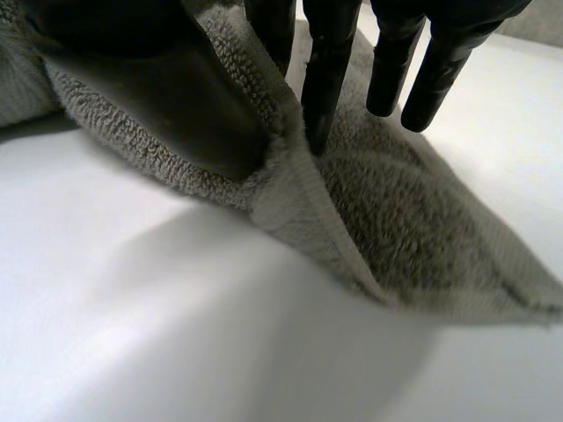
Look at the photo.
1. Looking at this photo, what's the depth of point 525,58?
40.5 centimeters.
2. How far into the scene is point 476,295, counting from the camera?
17.4 centimeters.
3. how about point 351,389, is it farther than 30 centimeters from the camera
No.
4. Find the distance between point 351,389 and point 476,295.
8.1 centimeters.
